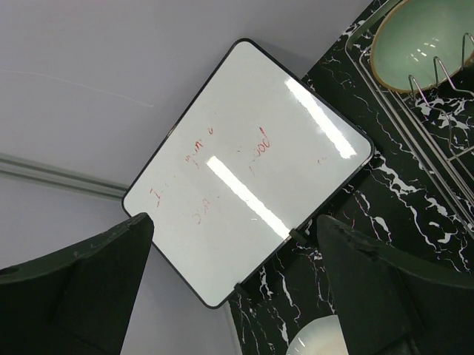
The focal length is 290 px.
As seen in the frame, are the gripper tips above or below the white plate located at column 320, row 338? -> above
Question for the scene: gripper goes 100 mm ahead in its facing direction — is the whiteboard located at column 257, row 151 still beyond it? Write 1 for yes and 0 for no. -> 1
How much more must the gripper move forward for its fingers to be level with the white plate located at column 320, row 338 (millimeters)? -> 9 mm
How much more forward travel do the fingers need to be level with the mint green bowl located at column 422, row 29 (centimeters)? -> 29.2 cm
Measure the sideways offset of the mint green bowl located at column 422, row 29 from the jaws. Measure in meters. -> right: 0.229 m
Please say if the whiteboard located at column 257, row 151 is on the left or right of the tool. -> right
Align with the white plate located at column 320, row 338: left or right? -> right
